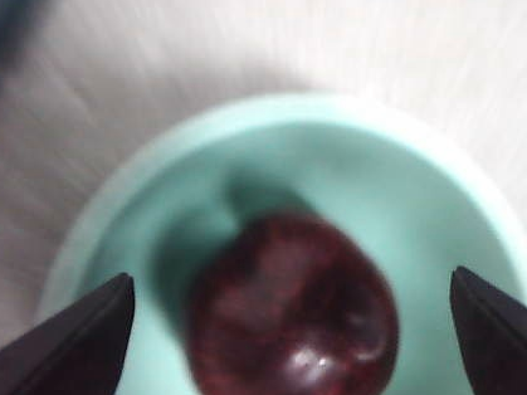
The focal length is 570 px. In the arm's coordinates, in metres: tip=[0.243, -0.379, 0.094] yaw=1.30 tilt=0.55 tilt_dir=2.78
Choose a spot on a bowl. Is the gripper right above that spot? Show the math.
Bowl: pixel (161, 211)
Going straight down, the gripper lands at: (297, 284)
Offset right in the picture ≈ -0.039 m
Offset up in the picture ≈ 0.020 m
Picture right, in the arm's axes = (cos(yaw), sin(yaw)) = (cos(1.30), sin(1.30)) = (0.267, 0.964)
Picture up, in the arm's axes = (-sin(yaw), cos(yaw)) = (-0.964, 0.267)
Move = offset right · picture right + offset up · picture up = -0.039 · (0.267, 0.964) + 0.020 · (-0.964, 0.267) = (-0.030, -0.032) m
Target = tip + move = (0.243, -0.379) + (-0.030, -0.032) = (0.213, -0.411) m
Length of the move = √((-0.030)² + (-0.032)²) = 0.044 m
Lined up (within 0.02 m)? 0.044 ≥ 0.02, so no
